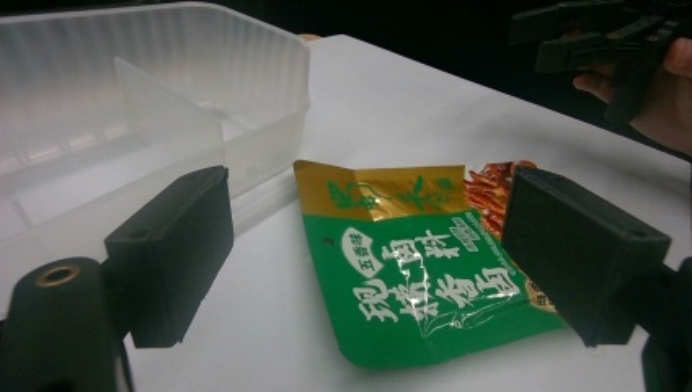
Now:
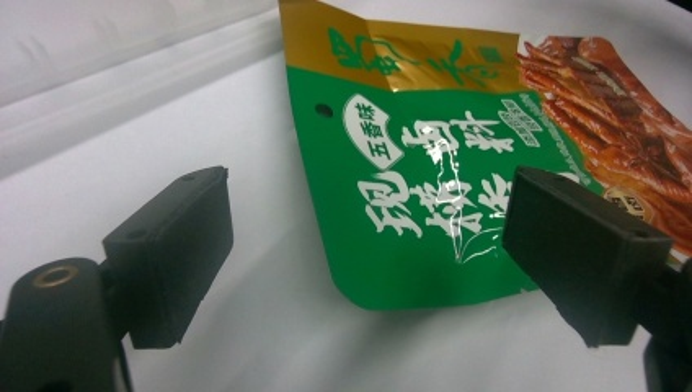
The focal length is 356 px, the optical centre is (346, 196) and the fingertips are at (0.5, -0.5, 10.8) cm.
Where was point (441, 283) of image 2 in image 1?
[412, 351]
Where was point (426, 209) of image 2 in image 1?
[400, 302]
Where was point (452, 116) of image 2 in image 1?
[417, 235]
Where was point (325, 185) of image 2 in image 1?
[332, 292]
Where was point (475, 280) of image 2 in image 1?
[436, 347]
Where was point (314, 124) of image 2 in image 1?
[322, 251]
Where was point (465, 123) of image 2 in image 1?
[426, 238]
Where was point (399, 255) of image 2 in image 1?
[383, 334]
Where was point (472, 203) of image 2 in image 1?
[431, 296]
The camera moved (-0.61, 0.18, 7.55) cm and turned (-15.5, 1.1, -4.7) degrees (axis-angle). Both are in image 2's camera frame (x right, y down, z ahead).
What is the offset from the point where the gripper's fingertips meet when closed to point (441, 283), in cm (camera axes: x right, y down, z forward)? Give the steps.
Match in image 1: (412, 351)
Lens distortion: small
With the camera's turn undone = (412, 351) rotated by (15.5, -1.1, 4.7) degrees = (392, 250)
Parallax in x = 392 − 441 = -49 px
Pixels from centre = 392 − 346 = 46 px
Depth = (focal length × move right − pixels from centre × move ahead) ÷ parallax = (356 × (-0.61) − 46 × 7.55) ÷ (-49) = (-217.16 − 347.3) ÷ (-49) = -564.46 ÷ (-49) = 11.5 cm
Right of the camera = (x − centre x) × depth ÷ focal length = (441 − 346) × 11.5 ÷ 356 = 3.1 cm
Down from the camera = (y − centre y) × depth ÷ focal length = (283 − 196) × 11.5 ÷ 356 = 2.8 cm
From the fingertips = (right, down, depth) − fingertips = (3.1, 2.8, 11.5) − (0.5, -0.5, 10.8) = (2.6, 3.3, 0.7) cm
Between the fingers? no
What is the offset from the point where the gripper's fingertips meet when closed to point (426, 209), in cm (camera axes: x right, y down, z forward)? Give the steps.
Match in image 1: (400, 302)
Lens distortion: small
With the camera's turn undone = (400, 302) rotated by (15.5, -1.1, 4.7) degrees = (386, 206)
Parallax in x = 386 − 426 = -40 px
Pixels from centre = 386 − 346 = 40 px
Depth = (focal length × move right − pixels from centre × move ahead) ÷ parallax = (356 × (-0.61) − 40 × 7.55) ÷ (-40) = (-217.16 − 302) ÷ (-40) = -519.16 ÷ (-40) = 13.0 cm
Right of the camera = (x − centre x) × depth ÷ focal length = (426 − 346) × 13.0 ÷ 356 = 2.9 cm
Down from the camera = (y − centre y) × depth ÷ focal length = (209 − 196) × 13.0 ÷ 356 = 0.5 cm
From the fingertips = (right, down, depth) − fingertips = (2.9, 0.5, 13.0) − (0.5, -0.5, 10.8) = (2.4, 1.0, 2.2) cm
Between the fingers? no
